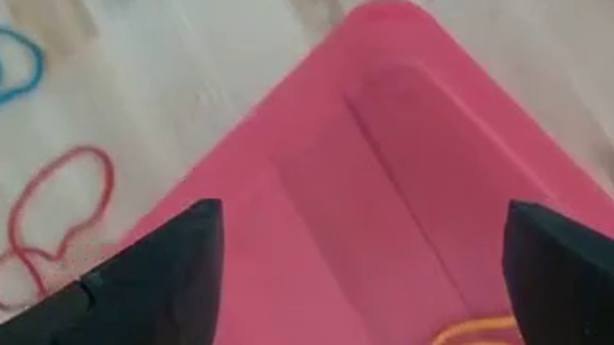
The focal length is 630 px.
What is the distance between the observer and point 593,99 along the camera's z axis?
260 millimetres

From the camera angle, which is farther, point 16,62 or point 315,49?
point 16,62

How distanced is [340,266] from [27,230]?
0.162 m

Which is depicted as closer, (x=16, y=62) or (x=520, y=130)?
(x=520, y=130)

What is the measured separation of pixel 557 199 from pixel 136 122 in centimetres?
19.8

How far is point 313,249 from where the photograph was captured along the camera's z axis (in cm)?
28.8

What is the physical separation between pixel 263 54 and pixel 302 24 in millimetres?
23

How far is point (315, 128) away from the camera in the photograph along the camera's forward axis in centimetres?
28.7

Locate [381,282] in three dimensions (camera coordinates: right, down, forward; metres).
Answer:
(0.033, 0.048, 0.281)

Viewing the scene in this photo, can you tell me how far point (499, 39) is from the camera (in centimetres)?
26.9

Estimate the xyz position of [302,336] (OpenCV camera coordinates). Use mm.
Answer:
(-2, 74, 290)

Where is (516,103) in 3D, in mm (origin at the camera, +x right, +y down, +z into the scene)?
(90, -30, 266)

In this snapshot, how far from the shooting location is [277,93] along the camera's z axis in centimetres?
29.1

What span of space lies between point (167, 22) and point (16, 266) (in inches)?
5.77

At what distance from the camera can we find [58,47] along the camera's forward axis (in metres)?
0.318

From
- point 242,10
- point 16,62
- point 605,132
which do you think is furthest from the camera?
point 16,62

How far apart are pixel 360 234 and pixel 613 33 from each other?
0.138 m

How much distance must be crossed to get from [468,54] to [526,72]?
0.084 ft

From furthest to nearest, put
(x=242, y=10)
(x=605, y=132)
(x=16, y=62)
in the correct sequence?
(x=16, y=62)
(x=242, y=10)
(x=605, y=132)

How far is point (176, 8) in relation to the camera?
30.3 cm

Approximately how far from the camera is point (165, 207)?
0.305 meters

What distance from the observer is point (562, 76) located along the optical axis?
263 mm

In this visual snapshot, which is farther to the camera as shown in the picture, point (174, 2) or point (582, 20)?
point (174, 2)
